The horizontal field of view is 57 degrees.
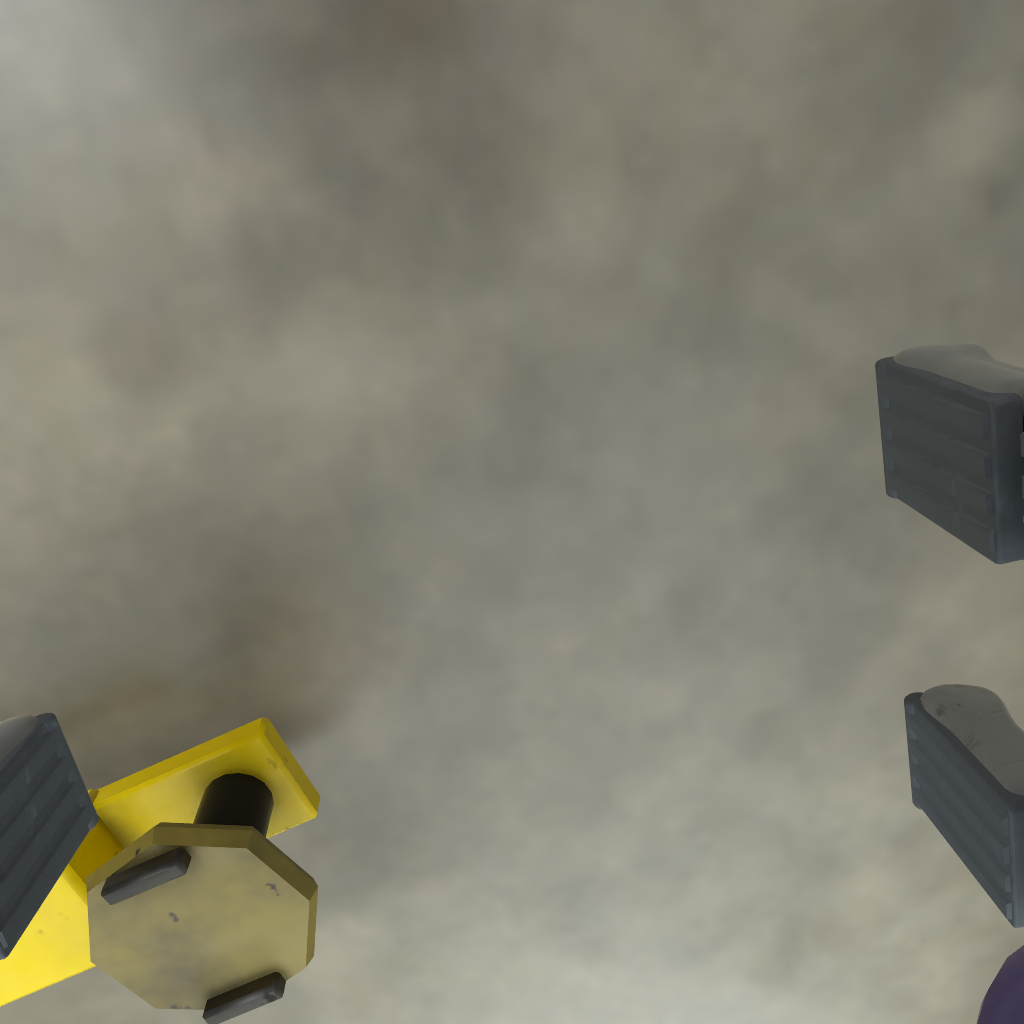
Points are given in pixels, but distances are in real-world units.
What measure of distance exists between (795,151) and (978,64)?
12.0cm

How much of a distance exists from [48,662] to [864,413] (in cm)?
60.6

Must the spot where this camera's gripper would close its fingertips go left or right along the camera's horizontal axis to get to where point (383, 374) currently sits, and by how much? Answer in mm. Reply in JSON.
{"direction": "left", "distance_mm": 80}

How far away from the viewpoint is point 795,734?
0.747 m

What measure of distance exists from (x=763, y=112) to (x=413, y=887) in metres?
0.637

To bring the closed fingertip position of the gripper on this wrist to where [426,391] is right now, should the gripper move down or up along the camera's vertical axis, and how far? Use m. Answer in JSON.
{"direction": "up", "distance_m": 0.106}

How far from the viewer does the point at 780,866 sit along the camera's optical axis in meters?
0.796

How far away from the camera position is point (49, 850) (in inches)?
5.32

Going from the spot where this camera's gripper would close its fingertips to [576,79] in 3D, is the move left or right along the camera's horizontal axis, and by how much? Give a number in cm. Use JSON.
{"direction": "right", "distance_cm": 4.3}

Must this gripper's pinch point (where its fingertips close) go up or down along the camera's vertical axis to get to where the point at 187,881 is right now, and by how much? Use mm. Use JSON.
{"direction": "down", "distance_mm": 180}

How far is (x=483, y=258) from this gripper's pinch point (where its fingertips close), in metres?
0.486

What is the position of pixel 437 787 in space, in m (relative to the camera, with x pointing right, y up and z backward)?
(-0.059, -0.218, -0.739)

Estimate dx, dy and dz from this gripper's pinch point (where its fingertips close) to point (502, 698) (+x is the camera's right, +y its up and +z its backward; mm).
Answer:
(-2, -116, -569)

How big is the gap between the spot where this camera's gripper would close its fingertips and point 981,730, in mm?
73

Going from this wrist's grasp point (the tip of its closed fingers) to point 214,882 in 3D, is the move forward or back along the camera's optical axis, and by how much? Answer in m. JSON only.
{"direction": "forward", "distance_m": 0.379}

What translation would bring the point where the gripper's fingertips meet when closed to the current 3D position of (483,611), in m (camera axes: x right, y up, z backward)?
(-0.016, -0.047, -0.540)

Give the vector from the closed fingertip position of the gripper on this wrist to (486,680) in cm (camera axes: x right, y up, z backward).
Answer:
(-1.4, -10.1, -56.2)

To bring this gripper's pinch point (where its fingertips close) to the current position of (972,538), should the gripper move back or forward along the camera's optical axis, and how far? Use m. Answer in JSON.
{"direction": "back", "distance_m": 0.033}

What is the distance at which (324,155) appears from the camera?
564mm

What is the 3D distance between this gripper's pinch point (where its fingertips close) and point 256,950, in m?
0.482
